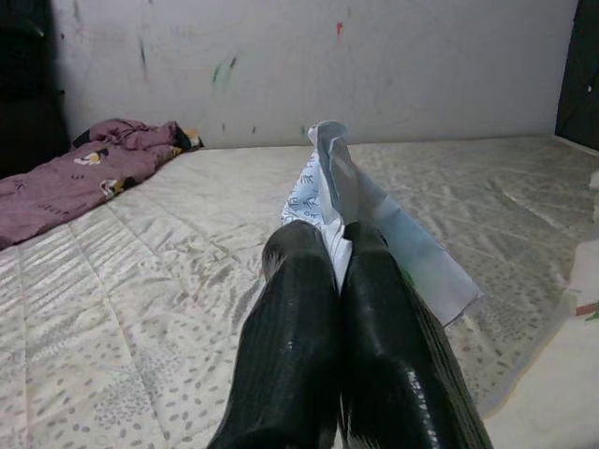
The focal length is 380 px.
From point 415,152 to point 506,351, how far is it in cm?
83.8

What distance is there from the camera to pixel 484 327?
41.6cm

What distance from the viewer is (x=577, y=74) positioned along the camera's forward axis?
3.514ft

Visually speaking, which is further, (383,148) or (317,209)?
(383,148)

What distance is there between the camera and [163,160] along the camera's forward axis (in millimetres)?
1237

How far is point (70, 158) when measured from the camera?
1.205 m

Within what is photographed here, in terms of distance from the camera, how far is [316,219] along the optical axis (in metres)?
0.102

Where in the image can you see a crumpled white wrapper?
(348,200)

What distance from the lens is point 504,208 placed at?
0.713m

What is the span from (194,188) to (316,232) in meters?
0.927

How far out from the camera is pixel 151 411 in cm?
34.1

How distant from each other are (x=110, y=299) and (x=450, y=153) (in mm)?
950

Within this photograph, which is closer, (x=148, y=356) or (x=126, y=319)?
(x=148, y=356)

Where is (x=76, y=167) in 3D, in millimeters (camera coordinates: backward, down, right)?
(-1125, -158, -659)

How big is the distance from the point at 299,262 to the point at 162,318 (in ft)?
1.468

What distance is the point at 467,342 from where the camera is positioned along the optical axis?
1.300 feet

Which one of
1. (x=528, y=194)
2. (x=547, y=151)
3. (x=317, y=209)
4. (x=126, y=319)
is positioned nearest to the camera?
(x=317, y=209)

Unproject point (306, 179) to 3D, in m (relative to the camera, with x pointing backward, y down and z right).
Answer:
(-0.110, -0.012, 0.002)
